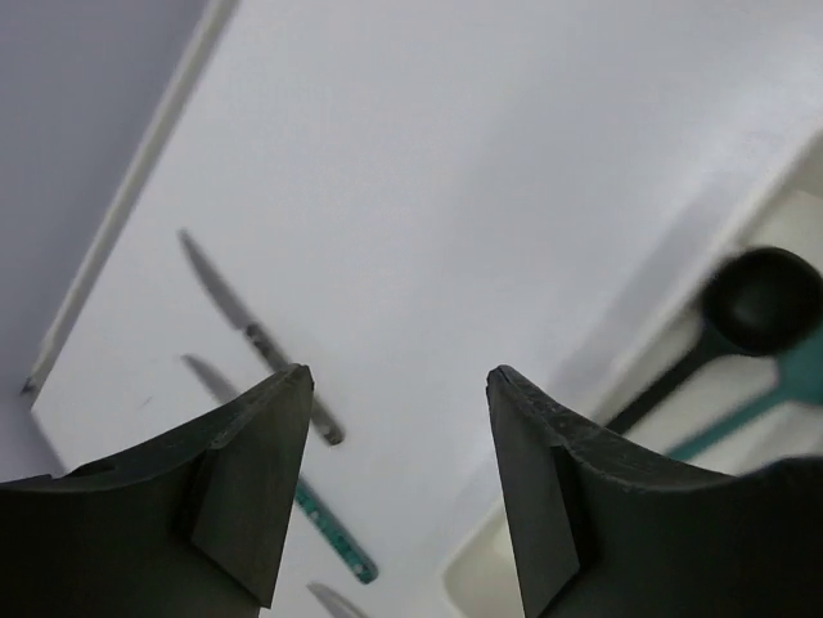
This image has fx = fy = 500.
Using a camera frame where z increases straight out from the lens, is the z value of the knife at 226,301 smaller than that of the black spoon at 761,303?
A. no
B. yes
A
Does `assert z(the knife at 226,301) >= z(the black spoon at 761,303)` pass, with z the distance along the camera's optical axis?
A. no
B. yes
B
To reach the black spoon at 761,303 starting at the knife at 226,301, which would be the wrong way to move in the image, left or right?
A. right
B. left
B
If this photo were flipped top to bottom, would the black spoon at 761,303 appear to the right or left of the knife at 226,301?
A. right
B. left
A
